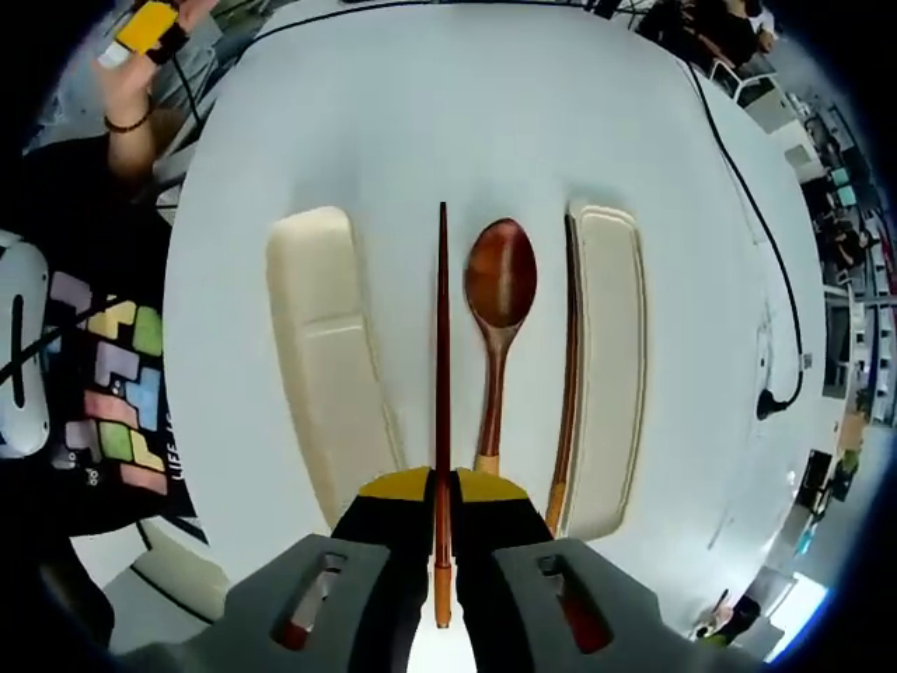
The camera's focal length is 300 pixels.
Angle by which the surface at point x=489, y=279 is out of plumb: 65 deg
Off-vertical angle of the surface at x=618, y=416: 90 deg
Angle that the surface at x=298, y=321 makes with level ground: 3 deg
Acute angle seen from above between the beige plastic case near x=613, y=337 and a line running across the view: 89 deg
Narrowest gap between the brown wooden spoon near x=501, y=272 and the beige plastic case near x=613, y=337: 3.3 cm
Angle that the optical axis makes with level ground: 86 deg
